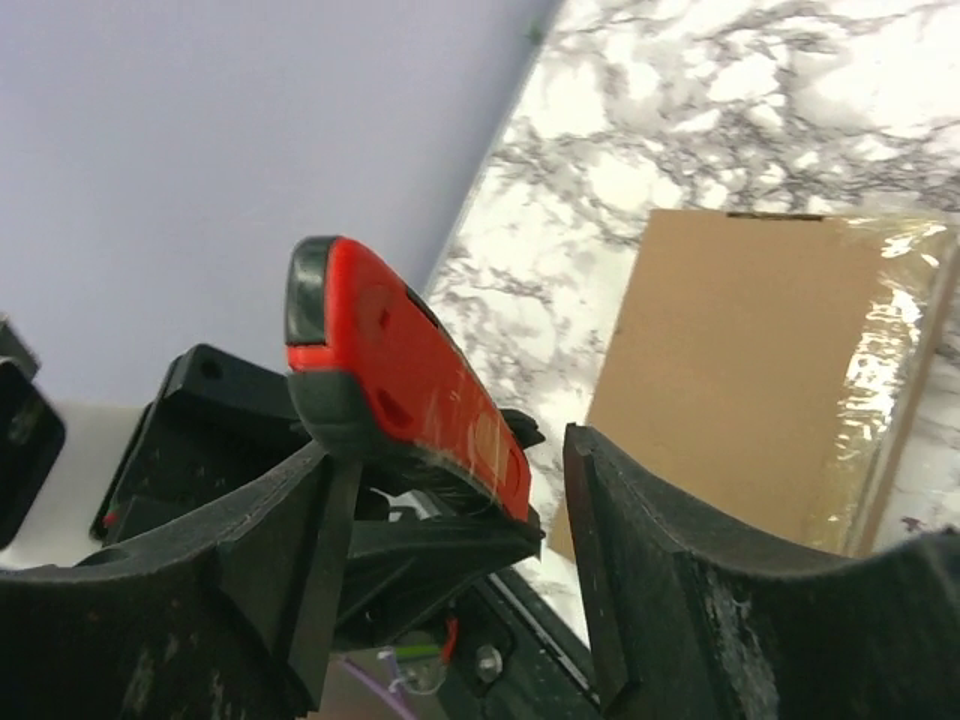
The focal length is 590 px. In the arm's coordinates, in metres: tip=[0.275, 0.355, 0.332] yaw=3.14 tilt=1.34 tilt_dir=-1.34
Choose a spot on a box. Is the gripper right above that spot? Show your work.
Box: at (774, 341)
Spot straight below the gripper: (461, 441)
Offset right in the image ≈ 0.005 m
Offset up in the image ≈ 0.102 m
Image right, in the arm's axes = (cos(yaw), sin(yaw)) = (cos(3.14), sin(3.14)) = (-1.000, 0.002)
Image up, in the arm's axes = (-sin(yaw), cos(yaw)) = (-0.002, -1.000)
Move = offset right × image right + offset up × image up = 0.005 × (-1.000, 0.002) + 0.102 × (-0.002, -1.000) = (-0.005, -0.102) m
New position = tip + move = (0.275, 0.355) + (-0.005, -0.102) = (0.270, 0.253) m
Distance to move = √((-0.005)² + (-0.102)²) = 0.102 m
Lined up (within 0.02 m)? 0.102 ≥ 0.02, so no
